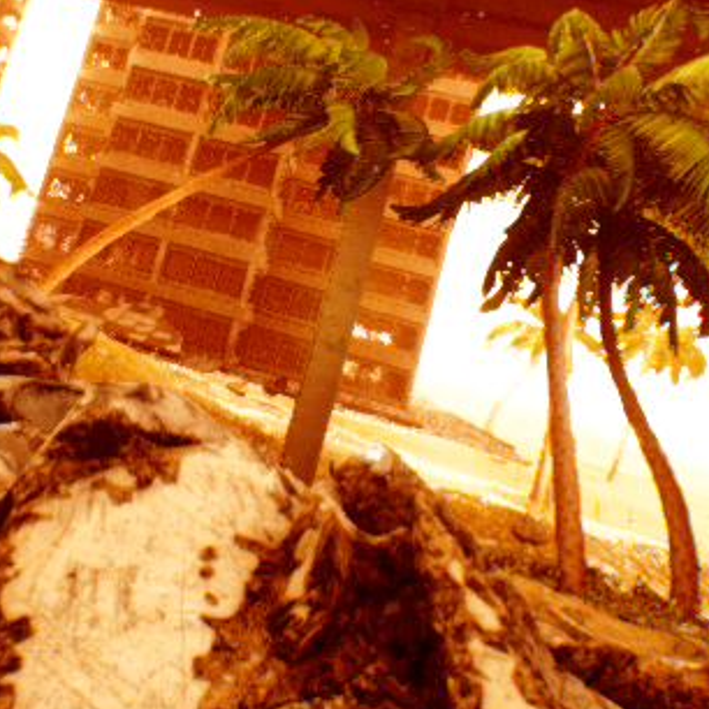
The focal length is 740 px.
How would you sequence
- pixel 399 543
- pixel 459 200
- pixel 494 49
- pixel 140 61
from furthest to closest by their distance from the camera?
pixel 140 61, pixel 494 49, pixel 459 200, pixel 399 543

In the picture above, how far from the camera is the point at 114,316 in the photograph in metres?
35.1

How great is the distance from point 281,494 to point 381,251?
44471mm

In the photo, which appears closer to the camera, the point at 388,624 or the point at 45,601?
the point at 45,601

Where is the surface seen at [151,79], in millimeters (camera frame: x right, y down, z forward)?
(-11919, -16201, 40640)

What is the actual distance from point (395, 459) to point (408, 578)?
1858 mm

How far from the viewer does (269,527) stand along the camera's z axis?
14.7 ft

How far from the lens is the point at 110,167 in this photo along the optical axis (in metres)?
37.8

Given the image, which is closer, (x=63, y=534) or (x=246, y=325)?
(x=63, y=534)

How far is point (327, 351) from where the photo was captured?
81.1 ft

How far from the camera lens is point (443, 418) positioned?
5294cm

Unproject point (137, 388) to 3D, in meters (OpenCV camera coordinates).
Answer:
(-1.50, 0.23, 5.03)

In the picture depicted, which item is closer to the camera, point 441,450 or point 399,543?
point 399,543

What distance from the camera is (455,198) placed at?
58.5 ft

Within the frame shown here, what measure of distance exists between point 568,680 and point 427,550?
105 cm

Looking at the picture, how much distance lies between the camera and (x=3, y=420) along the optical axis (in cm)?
753

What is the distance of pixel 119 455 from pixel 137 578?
2.96 ft

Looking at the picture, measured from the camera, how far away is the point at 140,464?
15.2ft

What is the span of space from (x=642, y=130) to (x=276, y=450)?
15.8 m

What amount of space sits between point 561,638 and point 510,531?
1955cm

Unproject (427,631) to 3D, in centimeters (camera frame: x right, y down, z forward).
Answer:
(30, 128, 401)

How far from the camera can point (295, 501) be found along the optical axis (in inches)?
189

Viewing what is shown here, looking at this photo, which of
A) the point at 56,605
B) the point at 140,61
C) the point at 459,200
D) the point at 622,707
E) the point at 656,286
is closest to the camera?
the point at 56,605
